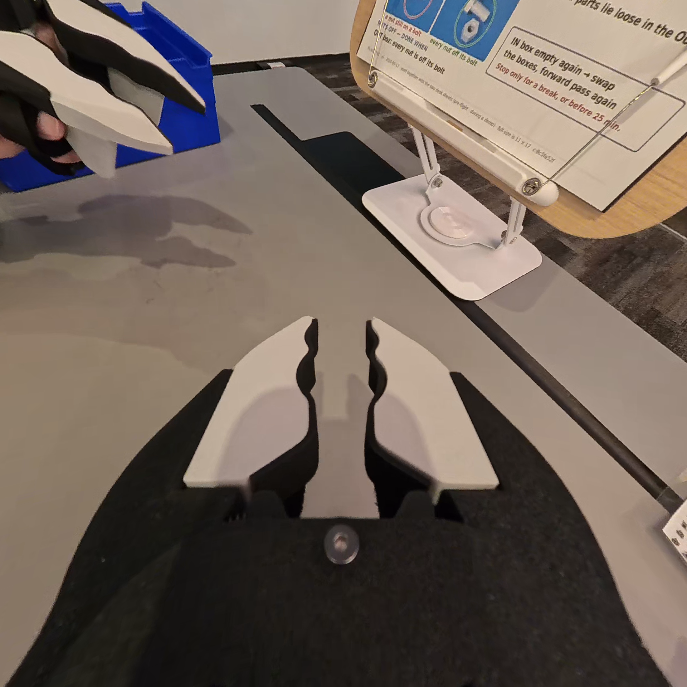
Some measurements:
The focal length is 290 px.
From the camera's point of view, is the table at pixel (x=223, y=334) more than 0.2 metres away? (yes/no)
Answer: Yes
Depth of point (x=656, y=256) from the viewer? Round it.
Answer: Point (x=656, y=256) sits about 1.66 metres away.
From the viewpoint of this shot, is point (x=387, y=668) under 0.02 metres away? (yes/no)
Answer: No
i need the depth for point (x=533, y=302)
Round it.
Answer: Close to 0.35 metres.
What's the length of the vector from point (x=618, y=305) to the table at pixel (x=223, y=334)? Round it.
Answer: Straight line: 1.86 metres.
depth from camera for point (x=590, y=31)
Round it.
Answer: Depth: 0.18 metres.
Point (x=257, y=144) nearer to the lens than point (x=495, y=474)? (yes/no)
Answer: No
